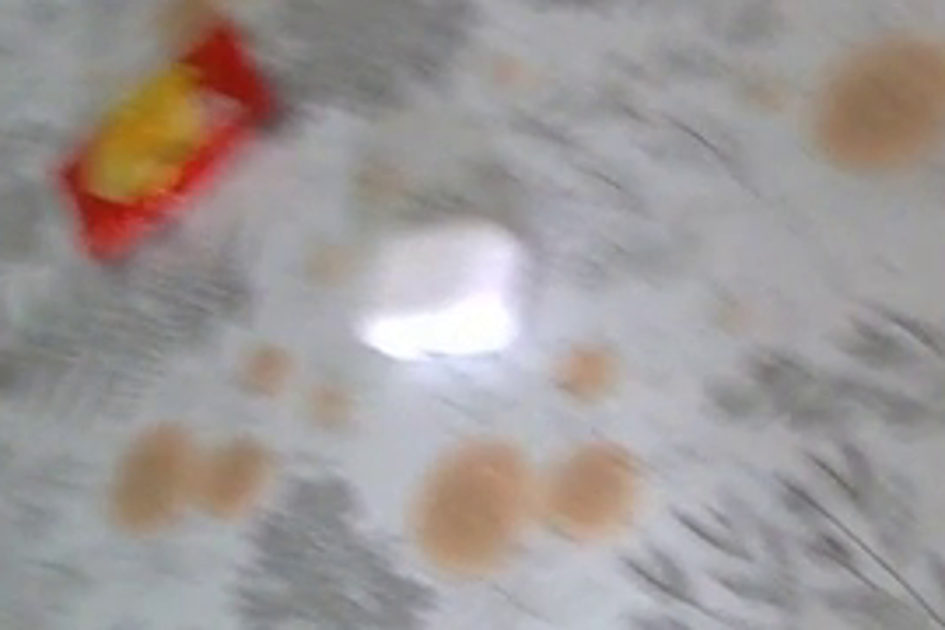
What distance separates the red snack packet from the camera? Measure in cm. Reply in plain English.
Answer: I'd say 55.7 centimetres.
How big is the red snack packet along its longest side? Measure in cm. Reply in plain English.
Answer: Probably 9.9 centimetres.
